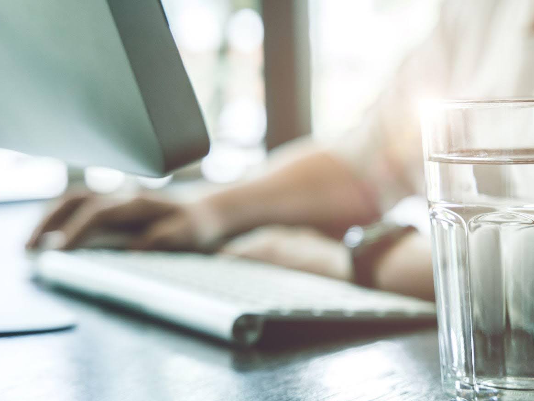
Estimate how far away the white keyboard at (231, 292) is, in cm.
52.5
